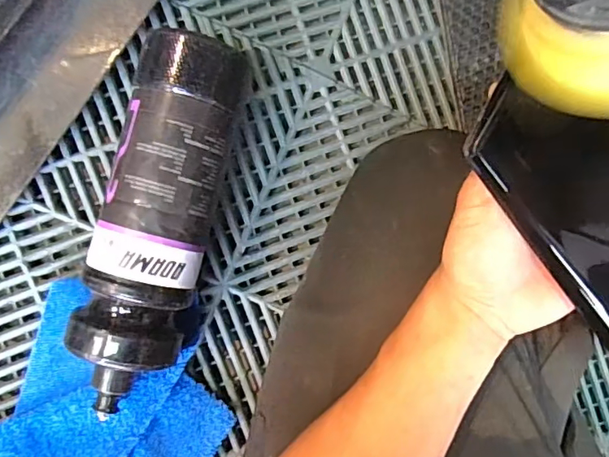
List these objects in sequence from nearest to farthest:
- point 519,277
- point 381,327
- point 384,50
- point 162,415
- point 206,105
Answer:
1. point 519,277
2. point 381,327
3. point 206,105
4. point 162,415
5. point 384,50

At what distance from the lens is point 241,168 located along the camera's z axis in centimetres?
44.8

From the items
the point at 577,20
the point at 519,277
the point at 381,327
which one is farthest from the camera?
the point at 381,327

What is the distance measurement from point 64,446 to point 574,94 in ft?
1.370

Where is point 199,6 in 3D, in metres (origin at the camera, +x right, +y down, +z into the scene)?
(-0.088, -0.187, 0.444)

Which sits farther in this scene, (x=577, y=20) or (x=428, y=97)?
(x=428, y=97)

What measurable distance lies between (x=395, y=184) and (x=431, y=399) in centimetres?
13.9

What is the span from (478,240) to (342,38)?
0.256 m

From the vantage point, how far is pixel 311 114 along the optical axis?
0.457 meters

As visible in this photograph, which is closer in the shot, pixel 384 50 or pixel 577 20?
pixel 577 20

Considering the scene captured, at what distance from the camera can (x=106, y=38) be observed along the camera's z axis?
42.4cm

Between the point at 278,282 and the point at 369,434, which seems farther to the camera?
the point at 278,282

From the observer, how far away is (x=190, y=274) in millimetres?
381

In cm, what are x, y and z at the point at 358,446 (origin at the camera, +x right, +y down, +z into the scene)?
(3.1, 12.2, 29.6)

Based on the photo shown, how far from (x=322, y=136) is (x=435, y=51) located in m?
0.129

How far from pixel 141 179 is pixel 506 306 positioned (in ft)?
0.808

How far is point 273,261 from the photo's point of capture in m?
0.458

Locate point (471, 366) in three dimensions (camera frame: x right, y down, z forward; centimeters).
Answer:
(9.6, 8.0, 30.6)

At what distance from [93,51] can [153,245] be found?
17.7cm

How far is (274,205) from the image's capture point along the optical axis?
0.460 metres

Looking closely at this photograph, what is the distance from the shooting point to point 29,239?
0.424m

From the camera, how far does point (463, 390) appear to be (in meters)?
0.307

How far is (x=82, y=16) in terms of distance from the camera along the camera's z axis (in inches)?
16.59
